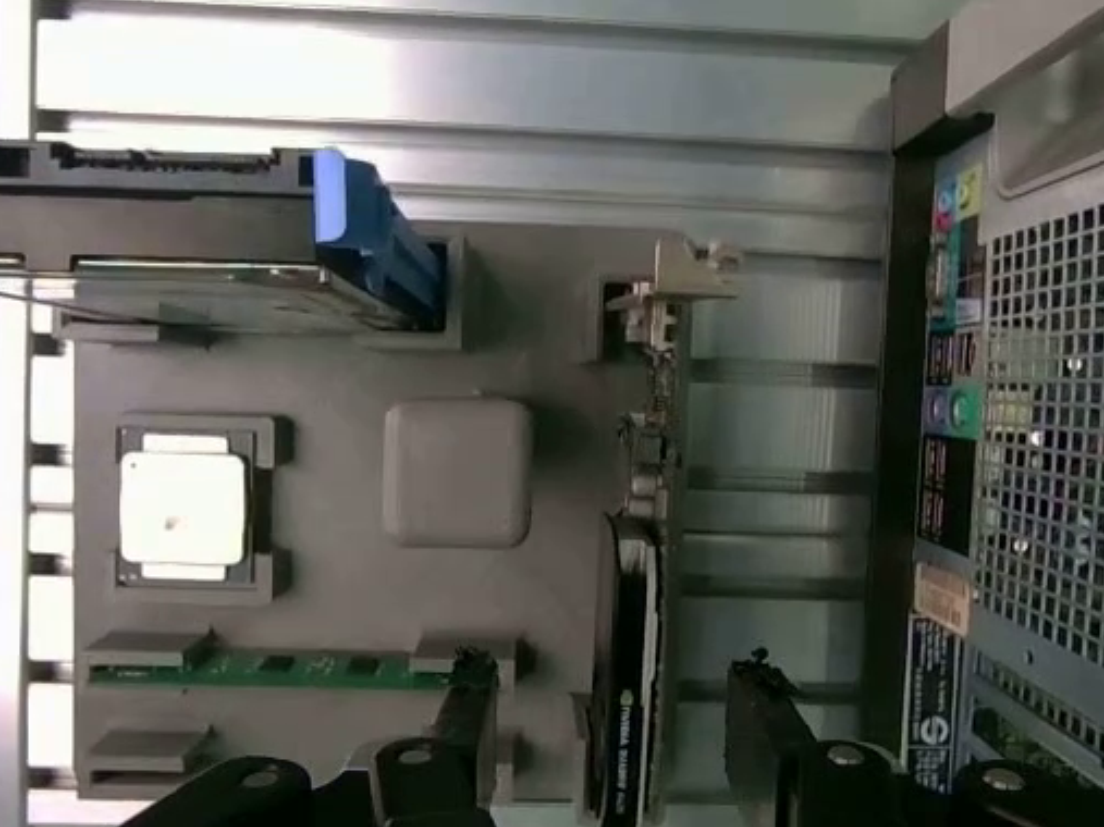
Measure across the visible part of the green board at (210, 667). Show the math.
Actual span ~ 10.5 cm
Edges: (92, 666), (410, 670)
Span in the image = sqrt((410 - 92)**2 + (670 - 666)**2) = 318 px
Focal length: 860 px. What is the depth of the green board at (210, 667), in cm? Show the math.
Depth = focal length * actual span / span in the image = 860 * 10.5 / 318 = 28.4 cm
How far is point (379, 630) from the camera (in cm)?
30.8
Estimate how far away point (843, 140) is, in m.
0.312
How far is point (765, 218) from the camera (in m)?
0.313
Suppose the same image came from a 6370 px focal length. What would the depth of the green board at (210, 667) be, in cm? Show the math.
Depth = focal length * actual span / span in the image = 6370 * 10.5 / 318 = 210.3 cm
